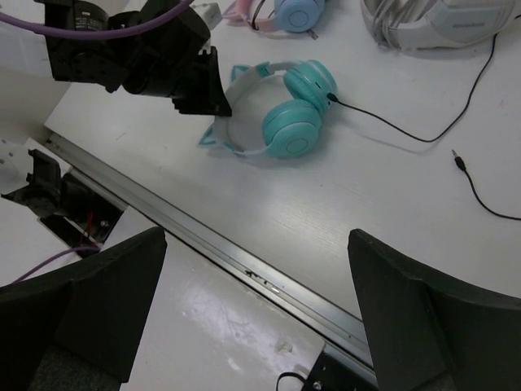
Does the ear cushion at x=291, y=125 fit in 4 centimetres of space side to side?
nope
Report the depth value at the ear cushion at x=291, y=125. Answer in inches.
17.1 inches
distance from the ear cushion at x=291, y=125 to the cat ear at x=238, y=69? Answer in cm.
20.5 centimetres
